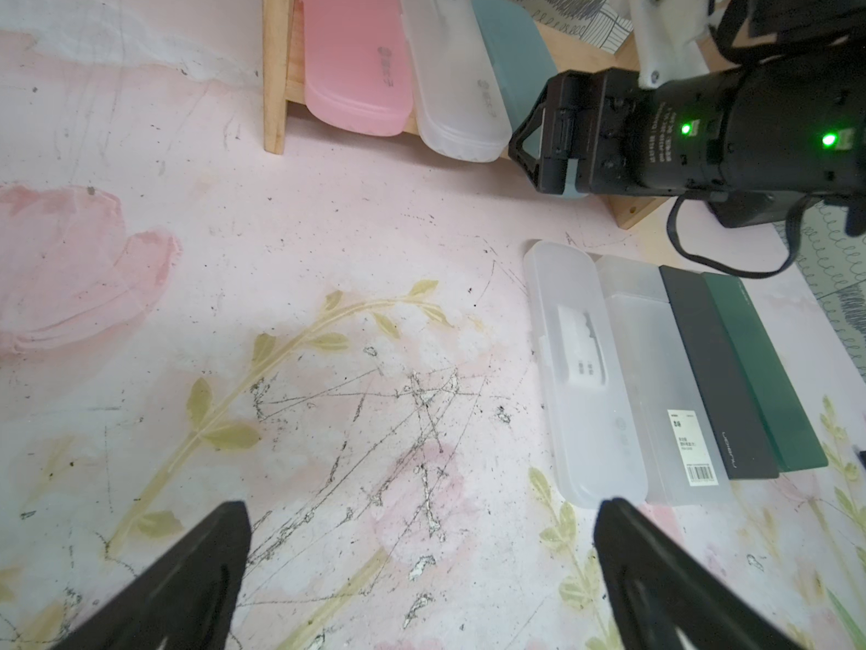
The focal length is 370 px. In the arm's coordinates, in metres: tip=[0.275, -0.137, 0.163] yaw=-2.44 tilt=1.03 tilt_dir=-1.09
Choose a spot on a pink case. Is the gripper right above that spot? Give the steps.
Pink case: at (358, 70)
Spot straight below the gripper: (339, 530)
Error right in the image ≈ -0.029 m, ignoring height (the point only appears right of the landing spot because of the viewpoint)
Error up in the image ≈ 0.254 m
Image right, in the arm's axes = (cos(yaw), sin(yaw)) = (cos(-2.44), sin(-2.44)) = (-0.764, -0.645)
Image up, in the arm's axes = (-sin(yaw), cos(yaw)) = (0.645, -0.764)
Move = error right × image right + error up × image up = -0.029 × (-0.764, -0.645) + 0.254 × (0.645, -0.764) = (0.186, -0.175) m
Goal = tip + move = (0.275, -0.137) + (0.186, -0.175) = (0.461, -0.312) m
Distance to move = √(0.186² + (-0.175)²) = 0.255 m
Lined up (within 0.02 m)? 0.255 ≥ 0.02, so no
